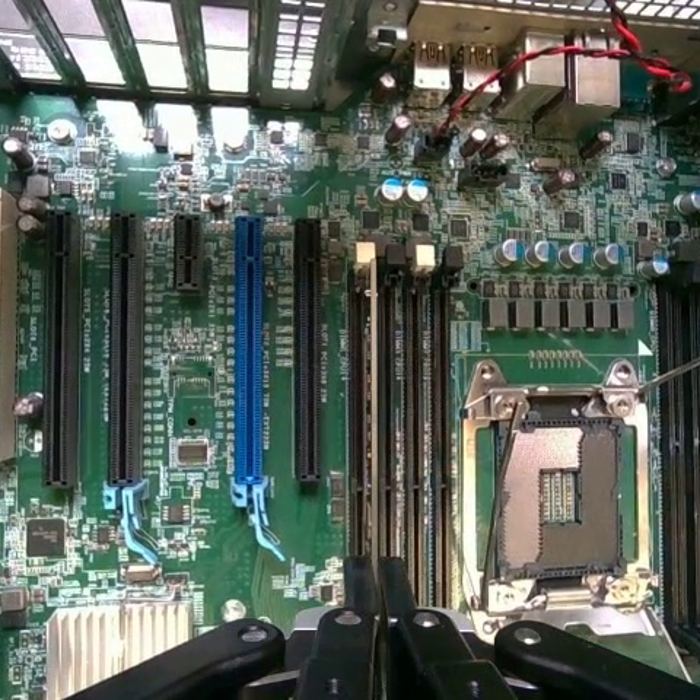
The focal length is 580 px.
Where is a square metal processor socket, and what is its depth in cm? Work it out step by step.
Pixel: (557, 496)
Edge pixels: (559, 420), (560, 576)
Size in pixels = √((560 − 559)² + (576 − 420)²) = 156 px
Physical size ≈ 5.8 cm
Distance from the camera = focal length × physical size / size in pixels = 580 × 5.8 / 156 = 21.6 cm
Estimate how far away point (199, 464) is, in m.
0.20
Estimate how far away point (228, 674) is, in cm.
8.6
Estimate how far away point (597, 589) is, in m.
0.21
